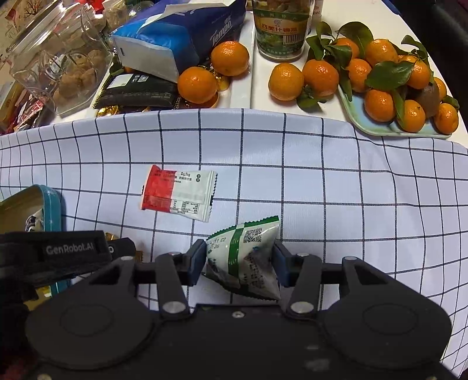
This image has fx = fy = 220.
If the true camera distance of the red-and-white packet at (x=184, y=193) were mistakenly recorded as the distance of the green-and-white packet at (x=237, y=251), would the recorded value for the green-and-white packet at (x=237, y=251) be too high or too low?
Too high

If fog creeps into the image from the bottom edge, which of the green-and-white packet at (x=237, y=251) or the red-and-white packet at (x=184, y=193) is swallowed first?
The green-and-white packet

